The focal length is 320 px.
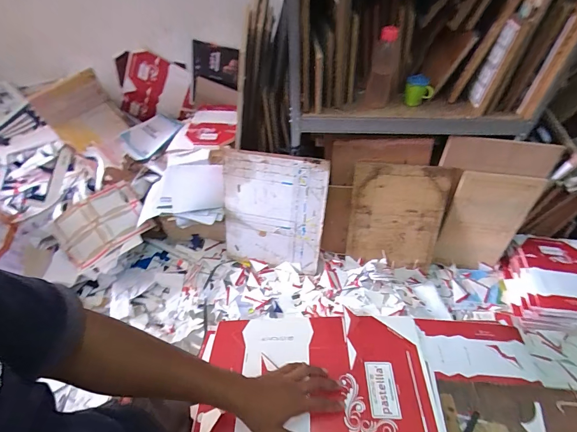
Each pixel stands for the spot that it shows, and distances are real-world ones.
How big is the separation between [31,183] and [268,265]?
1.39 meters

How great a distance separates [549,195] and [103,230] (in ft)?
6.87

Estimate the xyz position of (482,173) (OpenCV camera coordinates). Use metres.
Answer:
(0.816, -0.178, 1.349)

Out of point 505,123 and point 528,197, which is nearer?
point 505,123

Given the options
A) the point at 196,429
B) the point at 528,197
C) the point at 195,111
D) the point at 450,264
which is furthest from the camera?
the point at 195,111

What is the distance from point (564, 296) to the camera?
4.510 ft

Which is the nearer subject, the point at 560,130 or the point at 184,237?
the point at 560,130

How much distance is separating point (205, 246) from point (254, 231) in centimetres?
34.5

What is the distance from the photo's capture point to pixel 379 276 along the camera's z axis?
1556mm

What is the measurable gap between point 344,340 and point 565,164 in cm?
125.1

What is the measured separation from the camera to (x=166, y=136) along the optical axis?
1.92m

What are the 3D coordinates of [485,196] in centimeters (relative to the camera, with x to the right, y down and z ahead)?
(85.8, -8.5, 139.2)

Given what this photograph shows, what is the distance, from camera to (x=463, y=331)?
120.7 centimetres

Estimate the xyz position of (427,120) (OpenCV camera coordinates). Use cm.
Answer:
(53.8, -37.2, 123.9)

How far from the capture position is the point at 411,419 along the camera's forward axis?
516 millimetres

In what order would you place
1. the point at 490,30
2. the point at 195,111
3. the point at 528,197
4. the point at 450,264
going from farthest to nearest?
the point at 195,111
the point at 450,264
the point at 528,197
the point at 490,30

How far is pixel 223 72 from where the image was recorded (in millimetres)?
1793

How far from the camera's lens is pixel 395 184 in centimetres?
139.6

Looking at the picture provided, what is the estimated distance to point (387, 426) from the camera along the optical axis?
19.97 inches

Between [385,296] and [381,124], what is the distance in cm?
79.3

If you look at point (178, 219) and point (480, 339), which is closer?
point (480, 339)

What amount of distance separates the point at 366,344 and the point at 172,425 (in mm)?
377

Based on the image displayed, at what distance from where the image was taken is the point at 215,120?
1963mm
